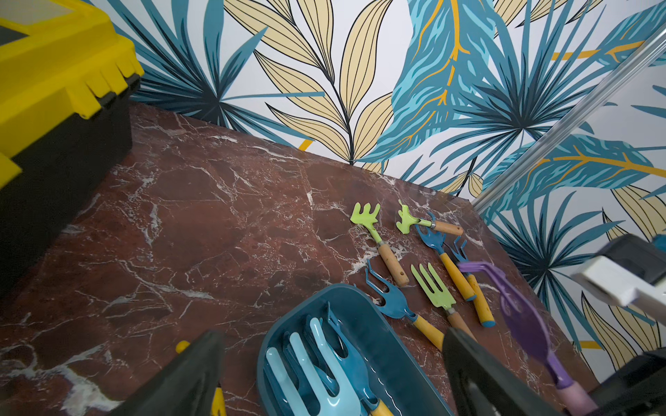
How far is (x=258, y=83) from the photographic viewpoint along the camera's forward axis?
0.479 meters

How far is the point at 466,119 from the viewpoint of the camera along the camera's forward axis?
0.630 m

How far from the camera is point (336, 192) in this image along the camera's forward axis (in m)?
0.547

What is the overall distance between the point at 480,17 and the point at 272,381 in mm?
677

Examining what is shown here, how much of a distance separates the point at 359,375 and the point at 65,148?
0.379 meters

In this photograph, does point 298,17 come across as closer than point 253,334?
No

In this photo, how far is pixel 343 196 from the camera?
1.797 ft

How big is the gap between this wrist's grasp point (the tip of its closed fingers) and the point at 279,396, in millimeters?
191

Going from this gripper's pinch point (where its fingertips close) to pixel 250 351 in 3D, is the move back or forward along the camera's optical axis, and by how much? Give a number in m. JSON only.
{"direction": "forward", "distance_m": 0.180}

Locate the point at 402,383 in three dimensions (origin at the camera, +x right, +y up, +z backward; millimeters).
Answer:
(88, -208, -294)

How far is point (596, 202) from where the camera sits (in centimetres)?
60.0

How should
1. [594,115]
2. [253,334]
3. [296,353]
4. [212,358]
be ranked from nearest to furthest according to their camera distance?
[212,358] → [296,353] → [253,334] → [594,115]

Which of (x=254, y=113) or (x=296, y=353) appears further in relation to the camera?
(x=254, y=113)

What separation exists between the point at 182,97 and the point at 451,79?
0.592 meters

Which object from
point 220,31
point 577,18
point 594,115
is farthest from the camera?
point 594,115

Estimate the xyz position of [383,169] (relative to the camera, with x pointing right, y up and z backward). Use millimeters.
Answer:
(151, 106, -693)

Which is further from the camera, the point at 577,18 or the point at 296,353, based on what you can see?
the point at 577,18

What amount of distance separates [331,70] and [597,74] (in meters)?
0.700

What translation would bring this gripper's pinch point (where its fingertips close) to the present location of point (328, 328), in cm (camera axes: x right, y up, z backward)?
(-0.6, -9.8, -21.0)

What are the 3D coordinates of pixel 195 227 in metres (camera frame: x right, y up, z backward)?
(-0.202, -0.028, -0.345)

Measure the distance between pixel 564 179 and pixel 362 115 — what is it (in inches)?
24.15

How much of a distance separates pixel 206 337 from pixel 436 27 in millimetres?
600

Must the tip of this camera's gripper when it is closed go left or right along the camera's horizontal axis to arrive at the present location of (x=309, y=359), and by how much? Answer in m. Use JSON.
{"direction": "left", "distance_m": 0.026}

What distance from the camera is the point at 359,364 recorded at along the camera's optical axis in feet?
0.952

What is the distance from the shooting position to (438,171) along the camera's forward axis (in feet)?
2.434

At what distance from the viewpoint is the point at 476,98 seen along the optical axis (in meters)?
0.592

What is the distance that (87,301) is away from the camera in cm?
24.2
